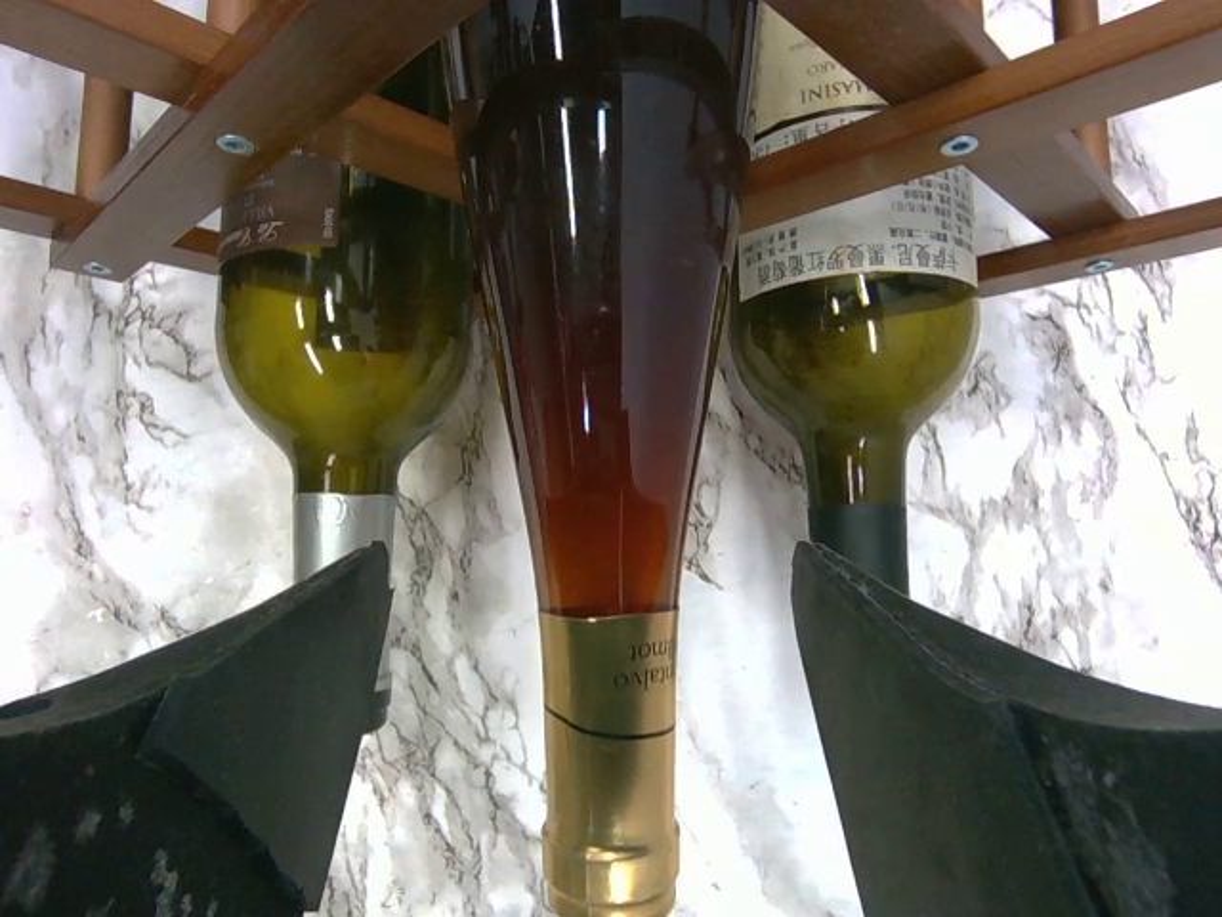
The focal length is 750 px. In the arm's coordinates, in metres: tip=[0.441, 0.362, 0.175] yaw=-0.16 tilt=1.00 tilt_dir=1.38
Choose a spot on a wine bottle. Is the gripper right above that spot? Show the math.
Wine bottle: at (346, 266)
Where the gripper would land: (587, 562)
Error right in the picture ≈ -0.063 m
Error up in the picture ≈ 0.079 m
Picture right, in the arm's axes = (cos(yaw), sin(yaw)) = (cos(-0.16), sin(-0.16)) = (0.987, -0.159)
Picture up, in the arm's axes = (-sin(yaw), cos(yaw)) = (0.159, 0.987)
Move = error right × picture right + error up × picture up = -0.063 × (0.987, -0.159) + 0.079 × (0.159, 0.987) = (-0.050, 0.088) m
Goal = tip + move = (0.441, 0.362) + (-0.050, 0.088) = (0.391, 0.450) m
Length of the move = √((-0.050)² + 0.088²) = 0.101 m
Lined up (within 0.02 m)? 0.101 ≥ 0.02, so no
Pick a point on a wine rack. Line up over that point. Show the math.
Wine rack: at (273, 86)
Where the gripper would land: (587, 562)
Error right in the picture ≈ -0.057 m
Error up in the picture ≈ 0.088 m
Picture right, in the arm's axes = (cos(yaw), sin(yaw)) = (cos(-0.16), sin(-0.16)) = (0.987, -0.159)
Picture up, in the arm's axes = (-sin(yaw), cos(yaw)) = (0.159, 0.987)
Move = error right × picture right + error up × picture up = -0.057 × (0.987, -0.159) + 0.088 × (0.159, 0.987) = (-0.042, 0.096) m
Goal = tip + move = (0.441, 0.362) + (-0.042, 0.096) = (0.399, 0.458) m
Length of the move = √((-0.042)² + 0.096²) = 0.105 m
Lined up before moving (within 0.02 m)? 0.105 ≥ 0.02, so no
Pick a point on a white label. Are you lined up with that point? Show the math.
White label: at (909, 228)
Where the gripper would land: (587, 562)
Error right in the picture ≈ 0.085 m
Error up in the picture ≈ 0.086 m
Picture right, in the arm's axes = (cos(yaw), sin(yaw)) = (cos(-0.16), sin(-0.16)) = (0.987, -0.159)
Picture up, in the arm's axes = (-sin(yaw), cos(yaw)) = (0.159, 0.987)
Move = error right × picture right + error up × picture up = 0.085 × (0.987, -0.159) + 0.086 × (0.159, 0.987) = (0.098, 0.071) m
Goal = tip + move = (0.441, 0.362) + (0.098, 0.071) = (0.539, 0.433) m
Length of the move = √(0.098² + 0.071²) = 0.121 m
Lined up (within 0.02 m)? 0.121 ≥ 0.02, so no
